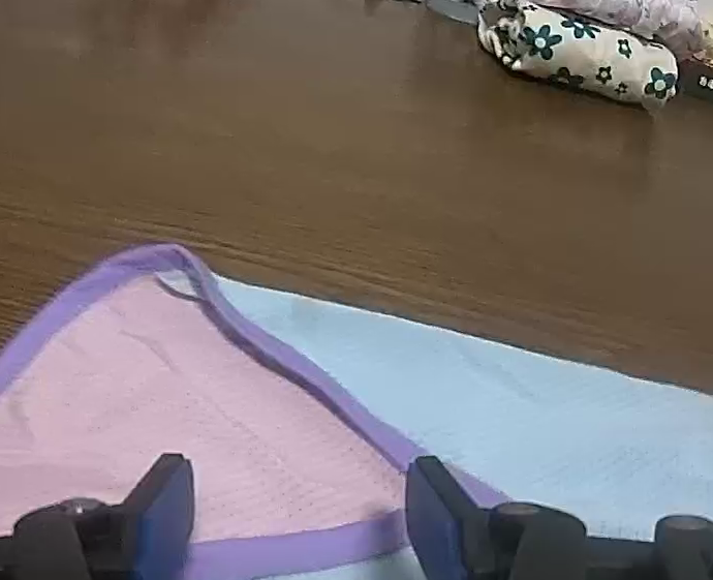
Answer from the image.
<question>How far is the surface at (310, 486) from where the picture was taken?</question>
<answer>about 0.206 metres</answer>
<question>What's the distance from my viewpoint to the brown wooden table at (303, 166)?</question>
<answer>about 0.369 metres</answer>
<question>Of the surface at (286, 256) and the surface at (359, 3), is the latter farther from the camera?</question>
<answer>yes</answer>
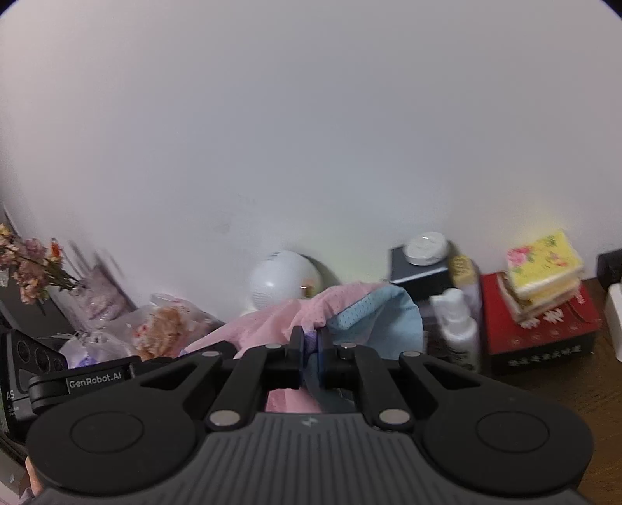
<question>How far is the white spray bottle at (459, 326) from where the picture was taken?</question>
<answer>about 0.189 metres</answer>
<question>What's the distance from my viewpoint to the surface at (384, 436)?</question>
<answer>about 0.050 metres</answer>
<question>Of the red box at (540, 330) and the surface at (216, 41), is the latter farther from the camera?</question>
<answer>yes</answer>
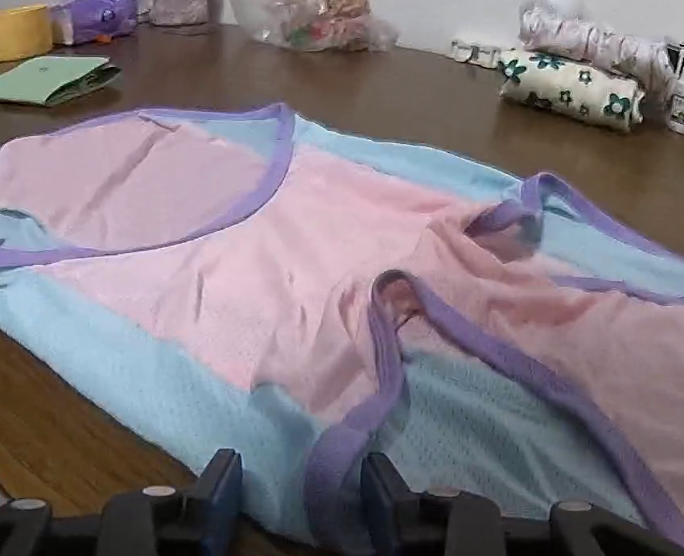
<question>How far is the surface at (406, 475) from where the picture was taken?</question>
<answer>about 0.171 metres</answer>
<question>What's the distance from my viewpoint to the surface at (593, 143)?</question>
<answer>about 0.498 metres</answer>
<question>Of the surface at (185, 280) and the surface at (667, 138), is the latter farther from the camera?</question>
<answer>yes</answer>
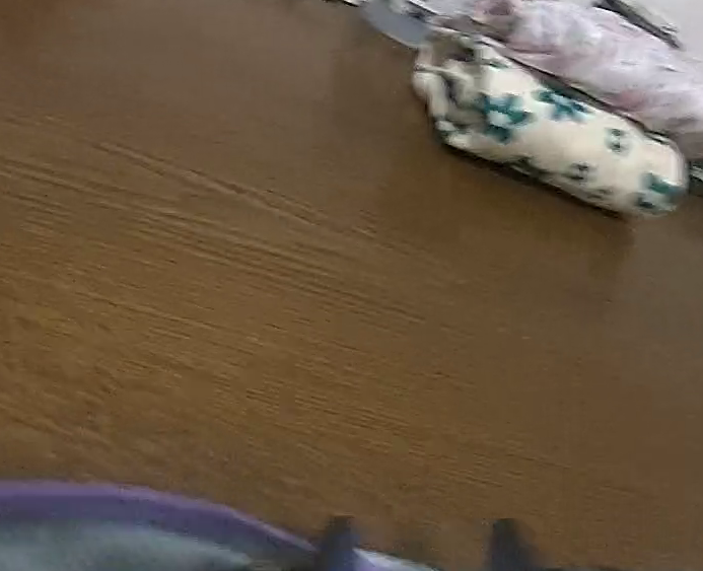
<question>How far is the floral roll at (559, 132) from where the picture was taken?</question>
<answer>about 0.390 metres</answer>
<question>What's the distance from my viewpoint to the surface at (200, 125)?</question>
<answer>about 0.334 metres</answer>
<question>Of the surface at (495, 415) and the surface at (224, 134), is the latter farther from the camera?</question>
<answer>yes</answer>
